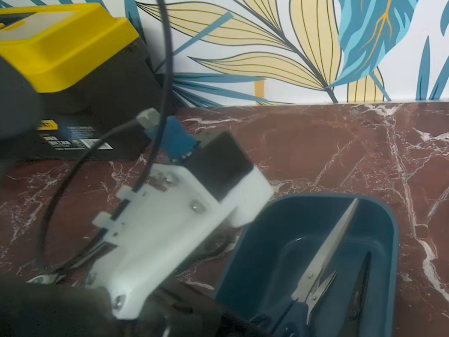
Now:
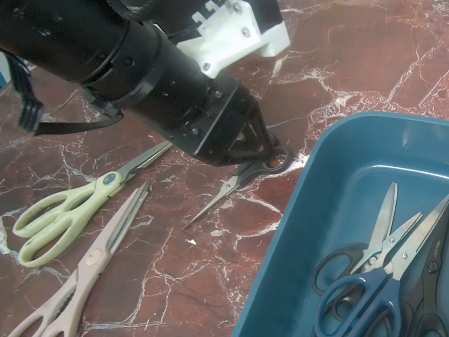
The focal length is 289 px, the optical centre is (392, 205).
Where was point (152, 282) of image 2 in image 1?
out of view
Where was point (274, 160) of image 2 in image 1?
[212, 244]
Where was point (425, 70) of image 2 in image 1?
[344, 158]
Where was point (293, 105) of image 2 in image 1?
hidden
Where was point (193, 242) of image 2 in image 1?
hidden
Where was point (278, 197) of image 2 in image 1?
[215, 276]
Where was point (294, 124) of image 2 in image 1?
hidden
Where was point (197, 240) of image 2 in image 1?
hidden
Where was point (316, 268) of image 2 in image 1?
hidden
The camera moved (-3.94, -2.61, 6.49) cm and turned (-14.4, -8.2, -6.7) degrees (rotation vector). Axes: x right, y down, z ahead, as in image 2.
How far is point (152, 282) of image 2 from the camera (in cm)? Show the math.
Same point in image 1: out of view, so can't triangulate
Estimated depth ≈ 29.2 cm
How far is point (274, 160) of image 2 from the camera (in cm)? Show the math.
Same point in image 1: (212, 244)
Lens distortion: small
With the camera's turn undone = (212, 244) rotated by (14.4, 8.2, 6.7) degrees = (265, 153)
Parallax in x = 265 − 274 = -9 px, too small to triangulate
Estimated depth ≈ 34.0 cm
